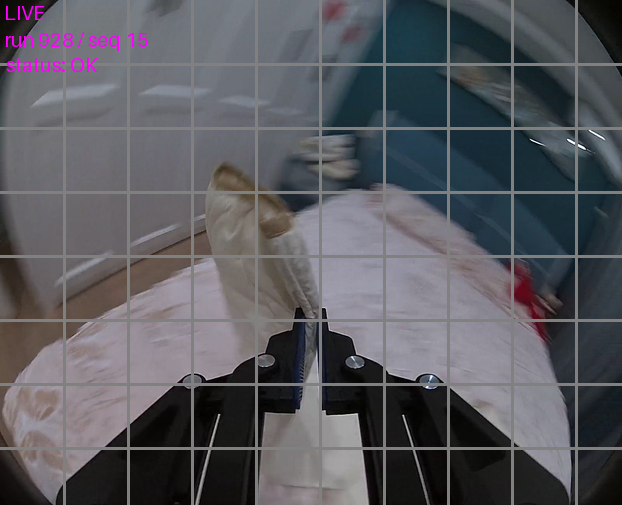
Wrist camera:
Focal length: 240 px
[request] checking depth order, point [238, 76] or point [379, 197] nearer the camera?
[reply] point [238, 76]
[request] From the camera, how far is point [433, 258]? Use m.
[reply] approx. 1.17 metres
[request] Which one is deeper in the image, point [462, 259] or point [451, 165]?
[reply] point [451, 165]
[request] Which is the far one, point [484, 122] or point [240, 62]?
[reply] point [484, 122]
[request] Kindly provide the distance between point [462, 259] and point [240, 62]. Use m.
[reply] approx. 1.58 metres
